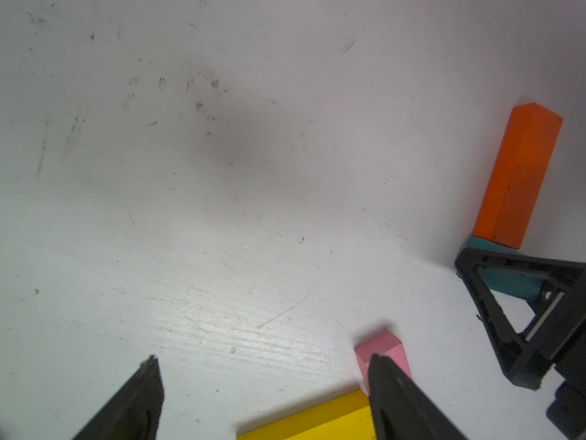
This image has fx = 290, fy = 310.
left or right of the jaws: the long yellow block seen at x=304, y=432 Right.
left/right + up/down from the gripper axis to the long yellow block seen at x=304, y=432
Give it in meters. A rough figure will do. Right by 0.02 m / down by 0.11 m.
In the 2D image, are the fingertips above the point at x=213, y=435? Yes.
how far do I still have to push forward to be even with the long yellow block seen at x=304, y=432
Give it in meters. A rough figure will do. Approx. 0.04 m.
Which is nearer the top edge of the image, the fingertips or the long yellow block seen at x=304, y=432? The fingertips.
